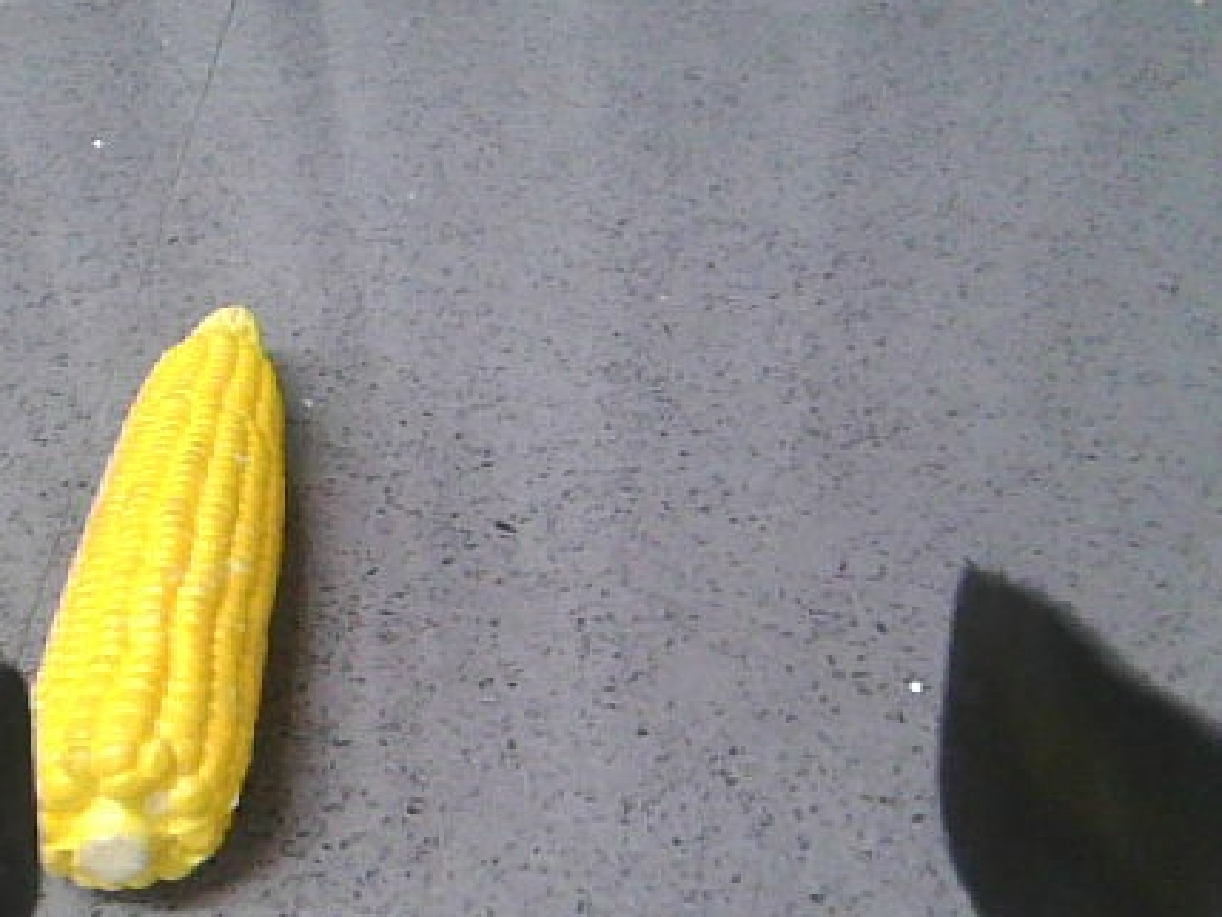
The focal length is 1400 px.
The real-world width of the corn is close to five centimetres.
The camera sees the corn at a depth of thirty centimetres.
